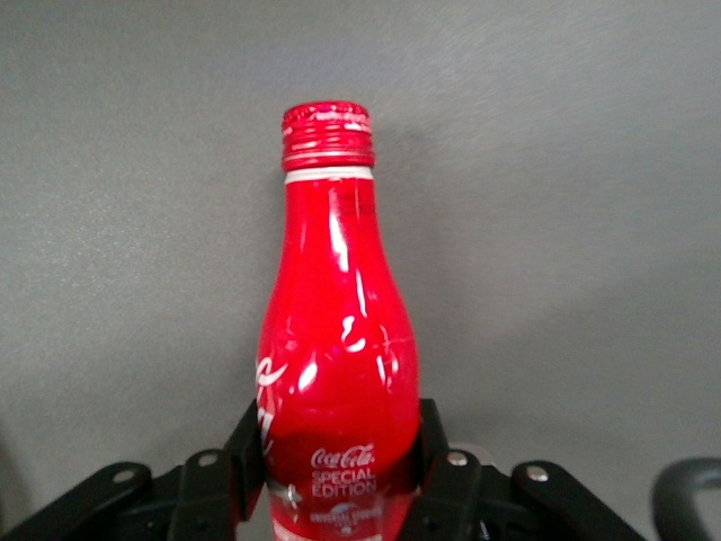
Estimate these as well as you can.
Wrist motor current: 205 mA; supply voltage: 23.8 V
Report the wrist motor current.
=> The wrist motor current is 205 mA.
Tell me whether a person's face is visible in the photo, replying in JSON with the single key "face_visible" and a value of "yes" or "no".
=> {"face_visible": "no"}
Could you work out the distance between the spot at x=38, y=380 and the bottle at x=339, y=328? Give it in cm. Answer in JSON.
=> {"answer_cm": 14.1}
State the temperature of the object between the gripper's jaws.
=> I can't tell its temperature from a photo.
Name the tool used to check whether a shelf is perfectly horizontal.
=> A spirit level
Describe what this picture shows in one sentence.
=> A red Coca-Cola special edition bottle with a red cap sits between the black jaws of a gripper, in front of a plain grey surface.
